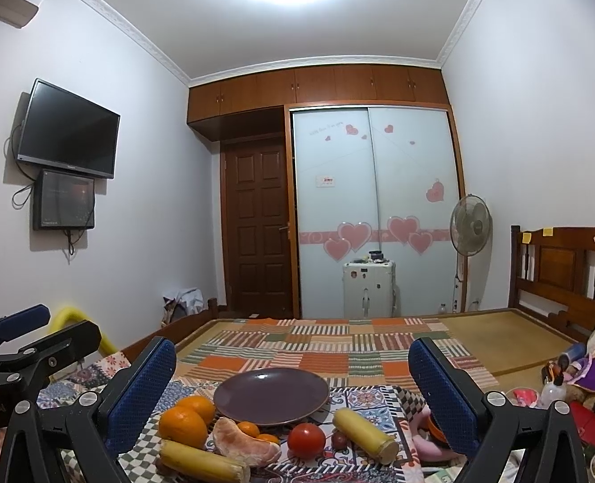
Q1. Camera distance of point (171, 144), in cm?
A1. 220.7

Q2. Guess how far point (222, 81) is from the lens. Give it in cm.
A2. 241.4

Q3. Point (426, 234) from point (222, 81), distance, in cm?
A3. 243.4

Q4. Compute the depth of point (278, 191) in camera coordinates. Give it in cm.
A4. 296.9

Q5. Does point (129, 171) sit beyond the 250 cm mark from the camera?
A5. no

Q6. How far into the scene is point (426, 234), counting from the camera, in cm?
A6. 216.8

